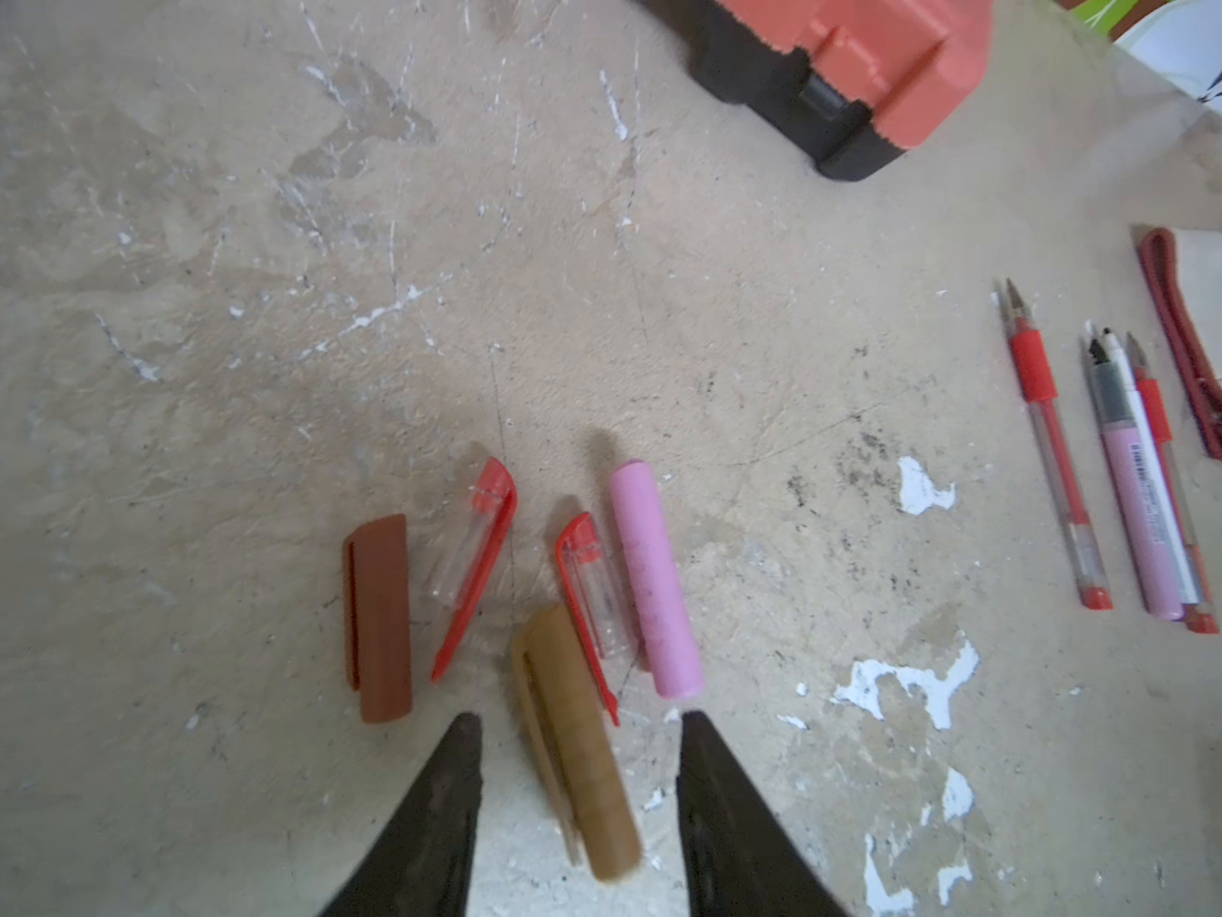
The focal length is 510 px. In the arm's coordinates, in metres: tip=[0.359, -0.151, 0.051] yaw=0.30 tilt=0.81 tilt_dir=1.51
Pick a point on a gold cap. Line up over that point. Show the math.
Gold cap: at (577, 763)
Where the gripper would land: (531, 717)
Gap right in the image ≈ 0.012 m
Gap up in the image ≈ -0.010 m
Image right, in the arm's axes = (cos(yaw), sin(yaw)) = (cos(0.30), sin(0.30)) = (0.955, 0.296)
Image up, in the arm's axes = (-sin(yaw), cos(yaw)) = (-0.296, 0.955)
Move = gap right * image right + gap up * image up = 0.012 * (0.955, 0.296) + (-0.010) * (-0.296, 0.955) = (0.014, -0.006) m
Target = tip + move = (0.359, -0.151) + (0.014, -0.006) = (0.373, -0.157) m
Length of the move = sqrt(0.014^2 + (-0.006)^2) = 0.015 m
Already lined up (within 0.02 m)? 0.015 < 0.02, so yes
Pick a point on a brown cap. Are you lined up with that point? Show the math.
Brown cap: at (376, 620)
Where the gripper would land: (531, 717)
Gap right in the image ≈ -0.036 m
Gap up in the image ≈ 0.022 m
Image right, in the arm's axes = (cos(yaw), sin(yaw)) = (cos(0.30), sin(0.30)) = (0.955, 0.296)
Image up, in the arm's axes = (-sin(yaw), cos(yaw)) = (-0.296, 0.955)
Move = gap right * image right + gap up * image up = -0.036 * (0.955, 0.296) + 0.022 * (-0.296, 0.955) = (-0.041, 0.010) m
Target = tip + move = (0.359, -0.151) + (-0.041, 0.010) = (0.318, -0.141) m
Length of the move = sqrt((-0.041)^2 + 0.010^2) = 0.042 m
Lined up (within 0.02 m)? 0.042 >= 0.02, so no
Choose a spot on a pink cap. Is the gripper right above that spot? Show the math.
Pink cap: at (654, 579)
Where the gripper would land: (531, 717)
Gap right in the image ≈ 0.030 m
Gap up in the image ≈ 0.029 m
Image right, in the arm's axes = (cos(yaw), sin(yaw)) = (cos(0.30), sin(0.30)) = (0.955, 0.296)
Image up, in the arm's axes = (-sin(yaw), cos(yaw)) = (-0.296, 0.955)
Move = gap right * image right + gap up * image up = 0.030 * (0.955, 0.296) + 0.029 * (-0.296, 0.955) = (0.020, 0.037) m
Target = tip + move = (0.359, -0.151) + (0.020, 0.037) = (0.379, -0.114) m
Length of the move = sqrt(0.020^2 + 0.037^2) = 0.042 m
Lined up (within 0.02 m)? 0.042 >= 0.02, so no
